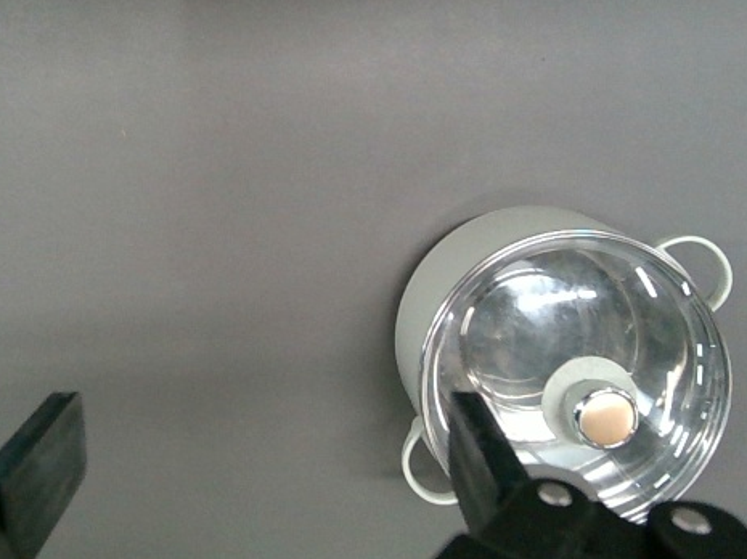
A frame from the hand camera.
Operator: What's the actual width across the knob located at (606, 415)? Give it in cm. A rough figure will do.
Robot: 4
Operator: Which is farther from the spot the photo was taken from, the knob located at (606, 415) or the white pot located at (450, 289)?
Robot: white pot
